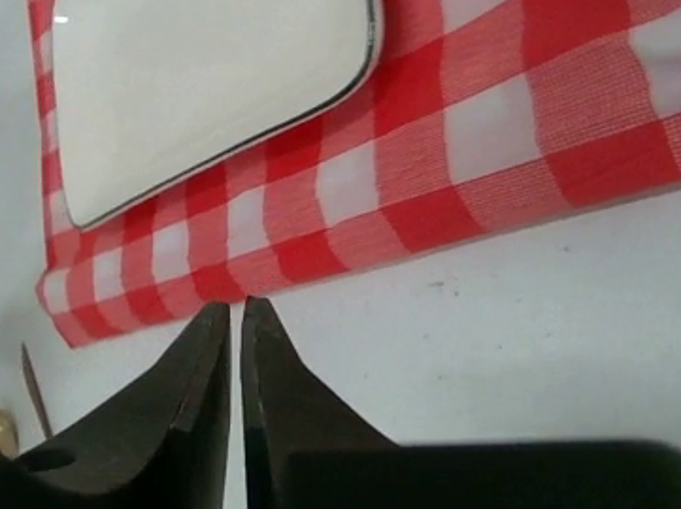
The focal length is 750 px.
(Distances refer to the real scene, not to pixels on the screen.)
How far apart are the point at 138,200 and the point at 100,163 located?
0.192 ft

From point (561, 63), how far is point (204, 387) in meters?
0.158

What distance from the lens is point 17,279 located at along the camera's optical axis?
1.851 feet

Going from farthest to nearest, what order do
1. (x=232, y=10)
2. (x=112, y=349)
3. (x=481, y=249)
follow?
(x=112, y=349)
(x=232, y=10)
(x=481, y=249)

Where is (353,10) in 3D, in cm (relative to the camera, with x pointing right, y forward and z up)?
(0.4, 26.0, 8.6)

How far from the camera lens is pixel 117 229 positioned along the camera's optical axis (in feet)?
1.351

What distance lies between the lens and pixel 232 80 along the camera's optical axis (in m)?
0.329

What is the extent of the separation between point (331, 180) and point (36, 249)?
336mm

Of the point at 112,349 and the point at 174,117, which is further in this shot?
the point at 112,349

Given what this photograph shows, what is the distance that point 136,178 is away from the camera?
367mm

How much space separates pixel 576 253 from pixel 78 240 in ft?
1.055

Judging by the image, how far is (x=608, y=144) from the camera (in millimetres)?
208

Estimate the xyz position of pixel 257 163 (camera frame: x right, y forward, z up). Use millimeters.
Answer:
(-37, 322, 40)

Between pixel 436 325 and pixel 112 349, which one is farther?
pixel 112 349

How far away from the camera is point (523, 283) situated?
0.251 metres

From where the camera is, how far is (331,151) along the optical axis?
28.6 centimetres

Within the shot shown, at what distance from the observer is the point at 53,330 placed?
1.697 feet

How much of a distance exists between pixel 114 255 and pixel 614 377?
0.277 m

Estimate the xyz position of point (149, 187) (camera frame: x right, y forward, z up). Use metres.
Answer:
(-0.092, 0.352, 0.032)

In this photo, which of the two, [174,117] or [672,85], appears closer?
[672,85]

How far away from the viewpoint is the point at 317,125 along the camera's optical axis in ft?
0.965

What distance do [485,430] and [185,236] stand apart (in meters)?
0.172

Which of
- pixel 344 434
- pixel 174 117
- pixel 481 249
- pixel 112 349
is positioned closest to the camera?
pixel 344 434
